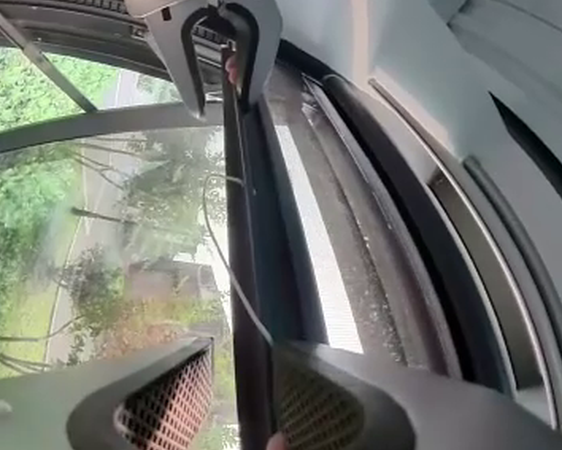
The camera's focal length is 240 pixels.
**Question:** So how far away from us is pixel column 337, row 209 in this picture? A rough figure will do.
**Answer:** 13 inches

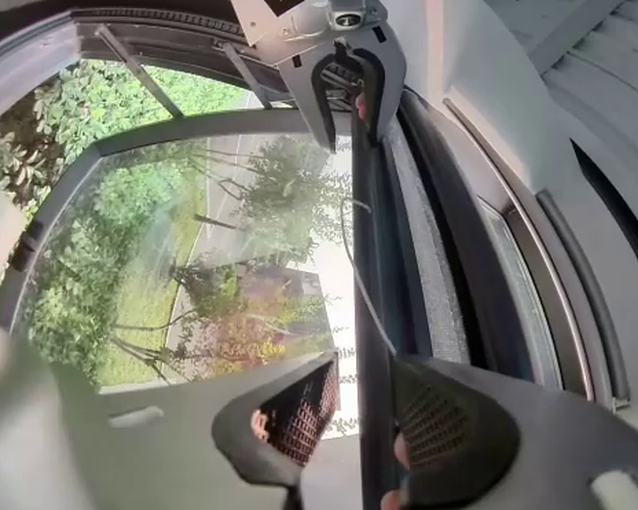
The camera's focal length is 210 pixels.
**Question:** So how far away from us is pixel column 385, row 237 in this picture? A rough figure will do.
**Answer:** 5 inches

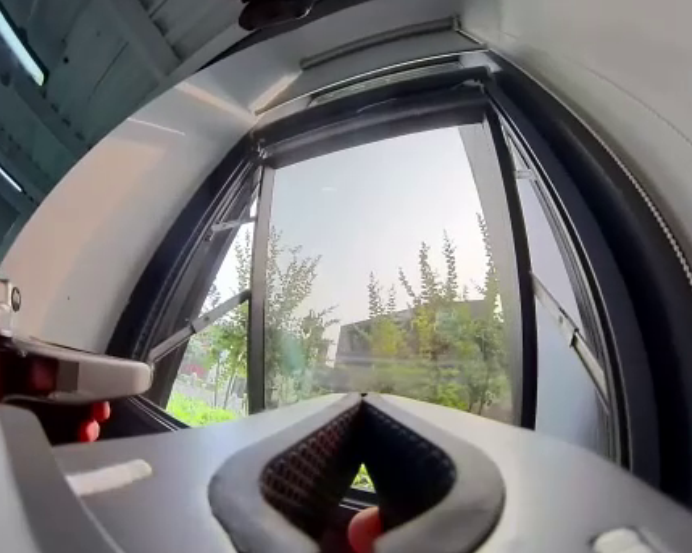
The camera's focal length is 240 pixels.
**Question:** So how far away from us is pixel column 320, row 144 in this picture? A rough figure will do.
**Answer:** 26 inches

